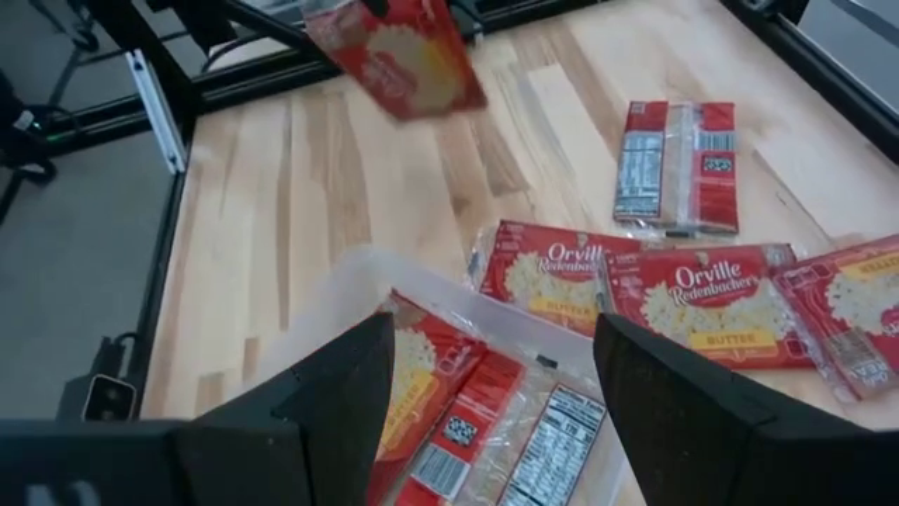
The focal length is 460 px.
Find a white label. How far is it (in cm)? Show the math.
Position in the image: (559, 443)
Endpoints: (528, 443), (581, 469)
Apparent size = √((581 − 528)² + (469 − 443)²) = 59 px
Physical size ≈ 3.9 cm
Distance = focal length × physical size / apparent size = 460 × 3.9 / 59 = 30.4 cm
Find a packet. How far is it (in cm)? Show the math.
Position in the image: (837, 287)
Endpoints: (834, 251), (873, 393)
Apparent size = √((873 − 834)² + (393 − 251)²) = 147 px
Physical size ≈ 11.1 cm
Distance = focal length × physical size / apparent size = 460 × 11.1 / 147 = 34.7 cm
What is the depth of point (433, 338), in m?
0.376
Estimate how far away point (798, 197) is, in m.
0.418
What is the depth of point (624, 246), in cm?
40.0
